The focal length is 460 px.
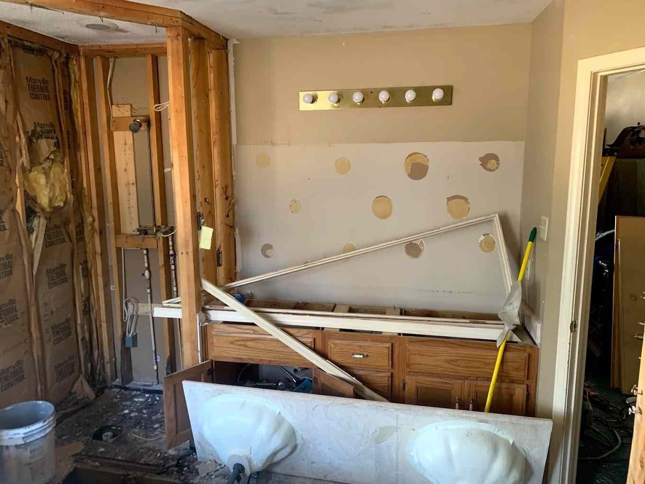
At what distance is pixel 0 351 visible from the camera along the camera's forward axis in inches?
101

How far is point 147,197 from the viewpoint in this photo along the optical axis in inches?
126

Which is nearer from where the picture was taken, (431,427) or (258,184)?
(431,427)

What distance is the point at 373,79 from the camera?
8.95 feet

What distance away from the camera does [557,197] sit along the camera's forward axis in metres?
2.06

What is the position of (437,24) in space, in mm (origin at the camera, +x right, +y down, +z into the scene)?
(644, -1217, 2553)

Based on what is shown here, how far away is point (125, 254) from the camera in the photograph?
3.30 meters

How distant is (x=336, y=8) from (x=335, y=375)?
190 centimetres

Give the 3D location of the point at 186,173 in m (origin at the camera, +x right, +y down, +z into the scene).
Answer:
(-0.73, -0.37, 2.46)

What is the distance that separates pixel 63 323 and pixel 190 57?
1934mm

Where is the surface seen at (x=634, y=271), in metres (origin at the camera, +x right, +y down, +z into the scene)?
(2.30, 0.22, 3.37)

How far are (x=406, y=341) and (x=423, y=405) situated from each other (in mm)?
345

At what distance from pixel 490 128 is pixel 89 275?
2862mm

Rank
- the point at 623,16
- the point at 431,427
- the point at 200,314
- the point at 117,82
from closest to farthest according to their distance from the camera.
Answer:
the point at 623,16 < the point at 431,427 < the point at 200,314 < the point at 117,82

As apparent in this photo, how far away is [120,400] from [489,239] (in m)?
2.70

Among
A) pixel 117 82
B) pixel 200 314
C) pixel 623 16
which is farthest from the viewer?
pixel 117 82

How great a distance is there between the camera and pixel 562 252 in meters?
2.06

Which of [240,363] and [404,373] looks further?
[240,363]

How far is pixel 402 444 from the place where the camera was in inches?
87.0

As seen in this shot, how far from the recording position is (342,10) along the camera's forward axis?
231cm

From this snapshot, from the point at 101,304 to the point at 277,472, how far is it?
1781 mm

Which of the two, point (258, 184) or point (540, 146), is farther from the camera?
point (258, 184)

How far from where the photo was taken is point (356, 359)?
2.47 meters
